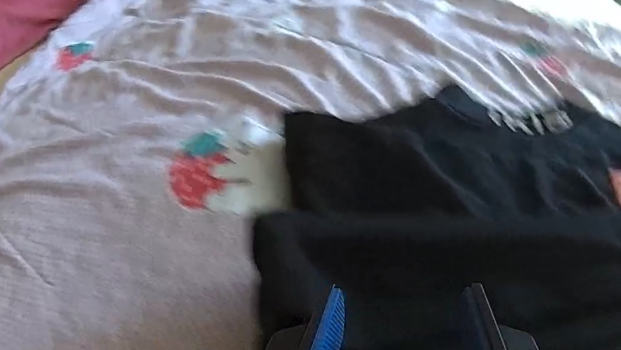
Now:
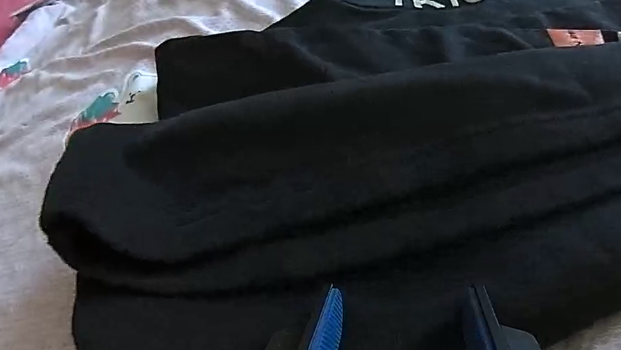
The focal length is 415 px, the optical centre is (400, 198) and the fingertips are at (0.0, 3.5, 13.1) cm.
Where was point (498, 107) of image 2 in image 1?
[591, 259]
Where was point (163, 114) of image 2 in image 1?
[303, 192]
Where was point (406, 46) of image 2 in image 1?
[508, 174]
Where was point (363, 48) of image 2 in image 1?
[474, 169]
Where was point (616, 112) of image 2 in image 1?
out of view
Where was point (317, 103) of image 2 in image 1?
[465, 239]
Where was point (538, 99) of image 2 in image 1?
[615, 254]
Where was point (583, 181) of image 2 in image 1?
out of view
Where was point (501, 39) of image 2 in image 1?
[577, 179]
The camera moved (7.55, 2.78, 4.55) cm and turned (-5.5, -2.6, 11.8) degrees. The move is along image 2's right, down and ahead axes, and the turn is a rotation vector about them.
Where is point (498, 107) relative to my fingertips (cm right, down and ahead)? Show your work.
Match in image 1: (591, 259)
Lens distortion: too large to triangulate
Depth ≈ 15.1 cm
Right of the camera ≈ 3.7 cm
Down from the camera ≈ -3.4 cm
Offset = (right, down, depth) - fingertips = (3.7, -3.4, 15.1) - (0.0, 3.5, 13.1) = (3.7, -6.9, 2.0) cm
Between the fingers? no
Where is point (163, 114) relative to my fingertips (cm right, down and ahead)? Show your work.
Match in image 1: (303, 192)
Lens distortion: too large to triangulate
Depth ≈ 19.8 cm
Right of the camera ≈ -13.0 cm
Down from the camera ≈ -4.6 cm
Offset = (right, down, depth) - fingertips = (-13.0, -4.6, 19.8) - (0.0, 3.5, 13.1) = (-13.0, -8.1, 6.7) cm
Between the fingers? no
